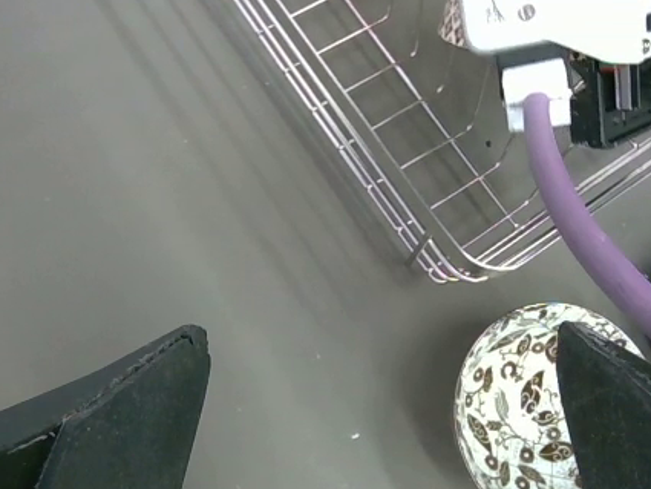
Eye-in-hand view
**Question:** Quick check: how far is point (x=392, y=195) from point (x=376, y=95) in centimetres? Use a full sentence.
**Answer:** The actual distance between point (x=392, y=195) and point (x=376, y=95) is close to 7.0 centimeters.

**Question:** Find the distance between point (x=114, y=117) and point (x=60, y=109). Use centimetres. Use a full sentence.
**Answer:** Measured point to point, point (x=114, y=117) and point (x=60, y=109) are 3.1 centimeters apart.

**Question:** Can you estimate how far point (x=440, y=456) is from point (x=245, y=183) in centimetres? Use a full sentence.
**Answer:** The real-world distance between point (x=245, y=183) and point (x=440, y=456) is approximately 19.6 centimeters.

